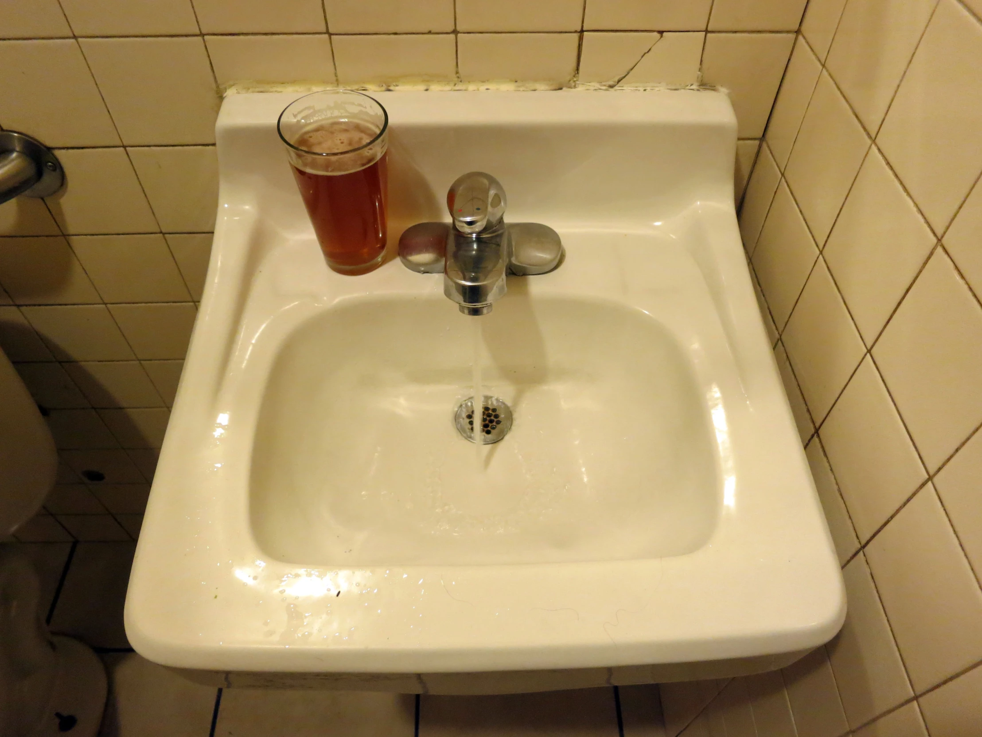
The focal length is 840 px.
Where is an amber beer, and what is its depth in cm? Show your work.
Position in the image: (341, 177)
Opposite edges: (325, 92), (358, 273)
Size in the image = √((358 - 325)² + (273 - 92)²) = 184 px
Actual size ≈ 14.5 cm
Depth = focal length · actual size / size in the image = 840 · 14.5 / 184 = 66.2 cm
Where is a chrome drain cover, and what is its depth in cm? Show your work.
Position in the image: (487, 419)
Opposite edges: (453, 419), (511, 420)
Size in the image = √((511 - 453)² + (420 - 419)²) = 58 px
Actual size ≈ 5.1 cm
Depth = focal length · actual size / size in the image = 840 · 5.1 / 58 = 73.9 cm
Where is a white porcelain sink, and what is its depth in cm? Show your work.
Position in the image: (587, 449)
Opposite edges: (155, 488), (769, 361)
Size in the image = √((769 - 155)² + (488 - 361)²) = 627 px
Actual size ≈ 50.6 cm
Depth = focal length · actual size / size in the image = 840 · 50.6 / 627 = 67.8 cm
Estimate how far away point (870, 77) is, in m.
0.57
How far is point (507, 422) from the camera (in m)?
0.76
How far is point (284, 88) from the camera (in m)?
0.70
